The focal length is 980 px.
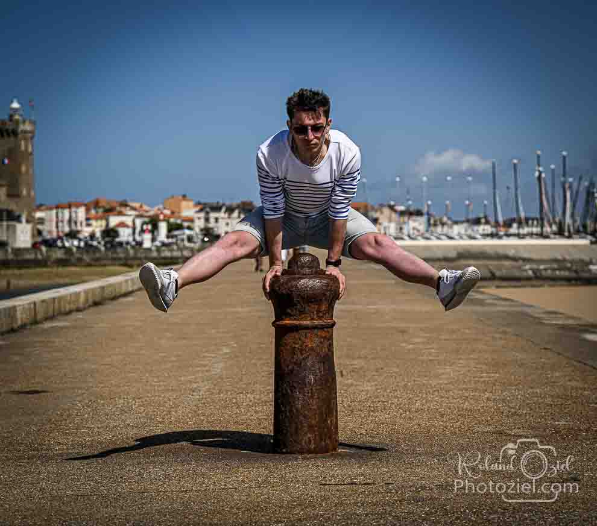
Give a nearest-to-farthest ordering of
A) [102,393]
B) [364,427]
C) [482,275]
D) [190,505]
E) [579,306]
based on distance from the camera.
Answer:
1. [190,505]
2. [364,427]
3. [102,393]
4. [579,306]
5. [482,275]

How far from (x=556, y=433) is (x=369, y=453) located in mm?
1509

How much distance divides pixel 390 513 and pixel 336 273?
74.2 inches

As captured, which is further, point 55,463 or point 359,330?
point 359,330

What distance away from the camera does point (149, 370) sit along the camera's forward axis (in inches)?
408

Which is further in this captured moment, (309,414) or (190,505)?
(309,414)

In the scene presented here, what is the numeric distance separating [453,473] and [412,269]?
1.45 meters

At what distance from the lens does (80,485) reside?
5.16 meters

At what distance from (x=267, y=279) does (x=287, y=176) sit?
65cm

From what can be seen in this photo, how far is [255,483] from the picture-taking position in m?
5.08

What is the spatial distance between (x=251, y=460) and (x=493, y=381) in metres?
4.12

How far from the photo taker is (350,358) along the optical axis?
11047 mm

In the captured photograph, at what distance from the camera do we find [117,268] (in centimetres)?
6425

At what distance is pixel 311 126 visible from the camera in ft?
18.5

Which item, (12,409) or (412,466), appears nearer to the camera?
(412,466)

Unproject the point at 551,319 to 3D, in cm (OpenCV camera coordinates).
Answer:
(411, 91, 1584)

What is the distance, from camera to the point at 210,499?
187 inches

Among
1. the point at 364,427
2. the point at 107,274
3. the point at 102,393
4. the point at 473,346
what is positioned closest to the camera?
the point at 364,427

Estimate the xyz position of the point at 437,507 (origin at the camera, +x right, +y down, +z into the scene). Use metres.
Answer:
(0.65, 1.14, 4.55)

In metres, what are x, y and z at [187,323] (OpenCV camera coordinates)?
(-1.79, 0.97, 15.66)

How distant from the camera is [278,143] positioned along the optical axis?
5.90 metres

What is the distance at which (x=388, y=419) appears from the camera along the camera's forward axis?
23.9 ft

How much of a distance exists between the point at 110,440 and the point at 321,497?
2.35 meters
